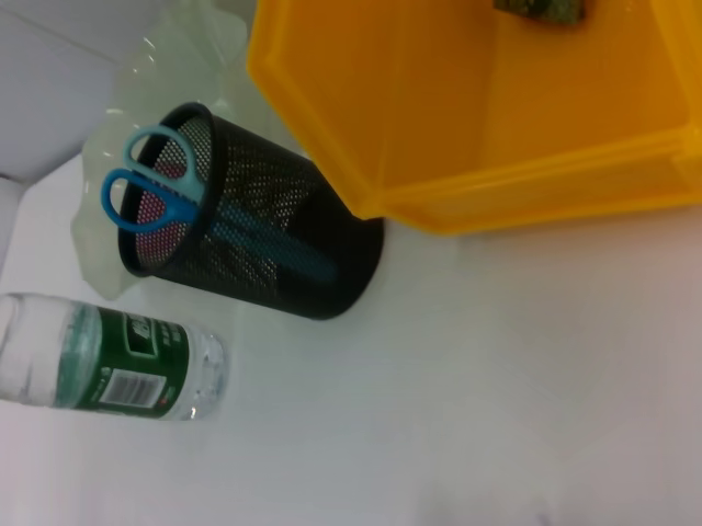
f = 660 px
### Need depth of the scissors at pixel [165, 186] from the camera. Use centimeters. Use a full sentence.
The distance from the camera to the scissors at pixel [165, 186] comes out to 34 cm.

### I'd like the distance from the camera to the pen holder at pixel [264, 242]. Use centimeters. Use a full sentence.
The camera is separated from the pen holder at pixel [264, 242] by 30 cm.

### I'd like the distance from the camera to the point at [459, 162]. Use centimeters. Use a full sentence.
The point at [459, 162] sits 29 cm from the camera.

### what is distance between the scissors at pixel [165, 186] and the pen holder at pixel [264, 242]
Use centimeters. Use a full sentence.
The direct distance between the scissors at pixel [165, 186] and the pen holder at pixel [264, 242] works out to 7 cm.

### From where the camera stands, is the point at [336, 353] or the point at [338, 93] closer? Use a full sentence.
Measured from the camera, the closer of the point at [336, 353] and the point at [338, 93] is the point at [338, 93].

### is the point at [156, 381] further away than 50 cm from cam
No.

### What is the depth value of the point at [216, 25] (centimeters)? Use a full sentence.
The estimated depth of the point at [216, 25] from the camera is 45 cm.

